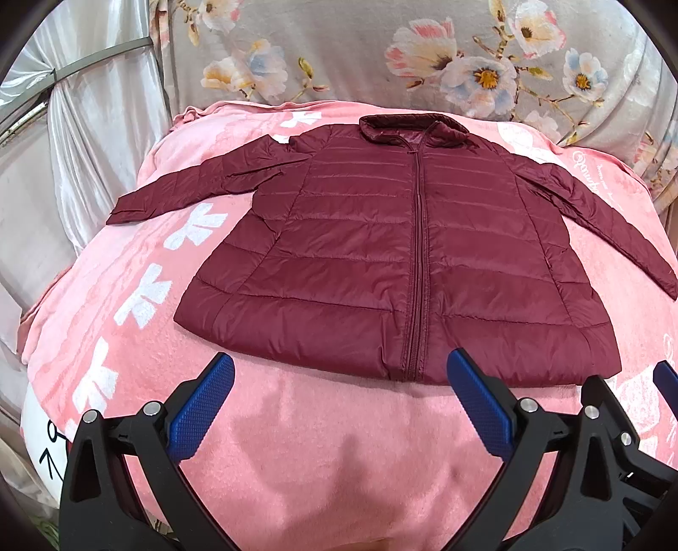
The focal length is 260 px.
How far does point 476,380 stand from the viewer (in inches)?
3.19

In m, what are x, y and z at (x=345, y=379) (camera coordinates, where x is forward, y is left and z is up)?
(0.205, -0.006, -0.088)

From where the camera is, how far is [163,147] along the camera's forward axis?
0.545 m

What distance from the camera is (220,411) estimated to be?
19.0 cm

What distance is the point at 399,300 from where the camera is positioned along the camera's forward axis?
221mm

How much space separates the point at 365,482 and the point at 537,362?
16.7cm

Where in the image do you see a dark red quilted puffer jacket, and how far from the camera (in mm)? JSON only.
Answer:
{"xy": [373, 250], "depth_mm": 273}

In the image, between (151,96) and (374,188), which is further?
(151,96)

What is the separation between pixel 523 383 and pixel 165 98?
39.18 inches

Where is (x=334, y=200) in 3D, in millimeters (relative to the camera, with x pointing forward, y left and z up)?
(346, 5, 99)

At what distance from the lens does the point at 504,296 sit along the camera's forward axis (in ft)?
0.690

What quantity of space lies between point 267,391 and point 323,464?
7.9cm

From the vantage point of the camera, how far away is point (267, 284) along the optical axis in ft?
0.843

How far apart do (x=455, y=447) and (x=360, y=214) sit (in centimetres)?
27.2

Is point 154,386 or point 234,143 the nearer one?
point 154,386

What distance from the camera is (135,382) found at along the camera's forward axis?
0.203 metres

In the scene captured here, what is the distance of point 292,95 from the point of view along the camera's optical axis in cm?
61.3

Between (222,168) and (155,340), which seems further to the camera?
(222,168)

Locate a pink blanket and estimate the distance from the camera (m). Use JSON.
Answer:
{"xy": [322, 458], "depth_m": 0.163}
